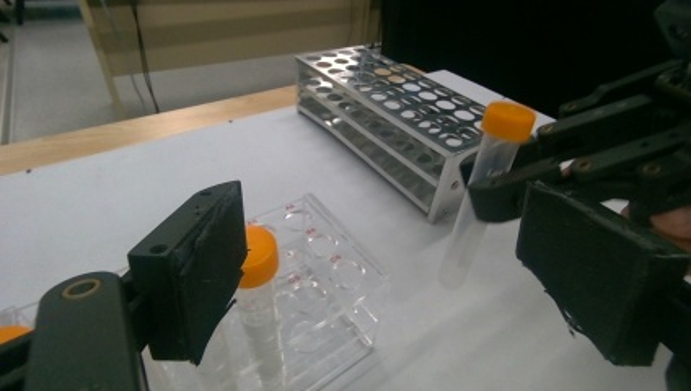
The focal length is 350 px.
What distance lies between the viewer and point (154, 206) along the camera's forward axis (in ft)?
0.997

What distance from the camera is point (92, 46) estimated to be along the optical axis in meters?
2.558

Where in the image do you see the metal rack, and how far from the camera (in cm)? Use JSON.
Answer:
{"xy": [383, 105], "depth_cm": 32.7}

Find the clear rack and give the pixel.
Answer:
[326, 276]

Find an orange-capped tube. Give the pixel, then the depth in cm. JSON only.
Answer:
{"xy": [256, 269], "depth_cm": 11.7}

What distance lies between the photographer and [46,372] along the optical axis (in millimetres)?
45

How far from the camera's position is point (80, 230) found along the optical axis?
10.89 inches

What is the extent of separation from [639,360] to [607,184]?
0.297ft

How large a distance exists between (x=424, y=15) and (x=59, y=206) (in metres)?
1.329

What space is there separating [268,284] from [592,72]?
1.092m

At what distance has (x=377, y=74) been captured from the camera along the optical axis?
38.5cm

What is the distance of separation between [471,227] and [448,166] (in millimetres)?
109

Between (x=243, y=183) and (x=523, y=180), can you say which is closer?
(x=523, y=180)

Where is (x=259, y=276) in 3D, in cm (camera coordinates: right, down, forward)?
(-2.8, 2.7, 11.9)

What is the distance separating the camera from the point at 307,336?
15.8 cm

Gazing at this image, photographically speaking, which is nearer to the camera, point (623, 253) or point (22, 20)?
point (623, 253)

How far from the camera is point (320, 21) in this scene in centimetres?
161.5

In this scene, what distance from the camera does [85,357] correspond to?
0.046 meters

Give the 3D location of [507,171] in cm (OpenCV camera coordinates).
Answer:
(7.4, -1.0, 16.0)
